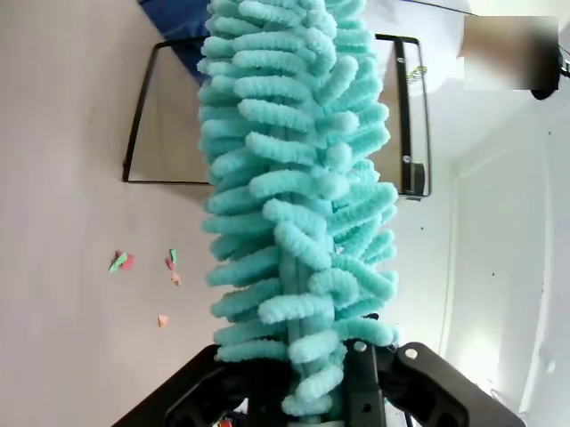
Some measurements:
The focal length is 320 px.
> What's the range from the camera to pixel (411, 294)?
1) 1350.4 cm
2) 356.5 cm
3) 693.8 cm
2
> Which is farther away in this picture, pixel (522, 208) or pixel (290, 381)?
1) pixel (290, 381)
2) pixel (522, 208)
2
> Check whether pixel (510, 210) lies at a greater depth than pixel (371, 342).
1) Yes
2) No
1
